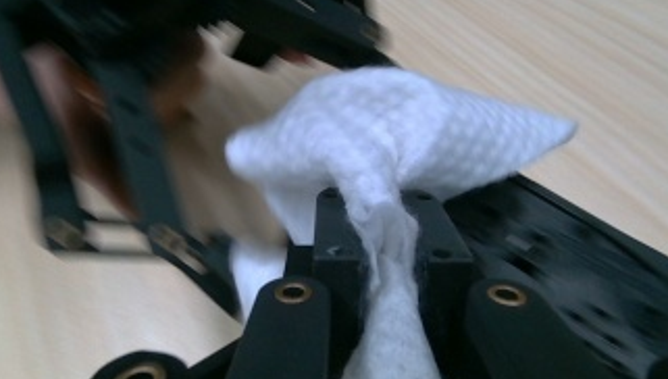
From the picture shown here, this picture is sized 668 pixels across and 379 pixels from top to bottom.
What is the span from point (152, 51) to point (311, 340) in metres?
0.095

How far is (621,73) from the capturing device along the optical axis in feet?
0.663

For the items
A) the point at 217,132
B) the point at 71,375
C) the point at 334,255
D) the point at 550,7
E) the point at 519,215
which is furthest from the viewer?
the point at 550,7

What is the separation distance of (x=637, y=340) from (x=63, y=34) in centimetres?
15.5

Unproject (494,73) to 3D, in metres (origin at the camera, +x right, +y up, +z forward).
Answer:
(0.074, 0.054, 0.210)

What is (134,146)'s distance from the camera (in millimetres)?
109

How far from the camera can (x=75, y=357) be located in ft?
0.500

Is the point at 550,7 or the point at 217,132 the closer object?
the point at 217,132

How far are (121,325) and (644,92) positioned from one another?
0.229m

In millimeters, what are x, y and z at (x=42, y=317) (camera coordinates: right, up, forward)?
(-106, -47, 162)

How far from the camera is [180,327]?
155mm

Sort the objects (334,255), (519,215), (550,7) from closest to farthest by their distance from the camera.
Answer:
(334,255), (519,215), (550,7)

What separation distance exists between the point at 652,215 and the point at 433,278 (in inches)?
5.18

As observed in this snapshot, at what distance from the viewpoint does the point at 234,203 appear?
0.183 meters

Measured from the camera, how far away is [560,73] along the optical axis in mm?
206

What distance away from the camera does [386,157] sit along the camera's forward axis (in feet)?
0.253

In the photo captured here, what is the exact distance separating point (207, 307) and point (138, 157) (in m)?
0.070

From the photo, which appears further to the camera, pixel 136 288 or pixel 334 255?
pixel 136 288

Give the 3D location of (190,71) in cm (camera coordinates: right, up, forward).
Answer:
(-5.4, 4.4, 16.9)

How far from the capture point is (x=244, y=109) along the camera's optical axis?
8.47 inches

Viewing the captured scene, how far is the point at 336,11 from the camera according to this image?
0.139 m

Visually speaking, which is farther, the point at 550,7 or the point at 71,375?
the point at 550,7

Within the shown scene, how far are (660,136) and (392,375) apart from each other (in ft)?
0.573
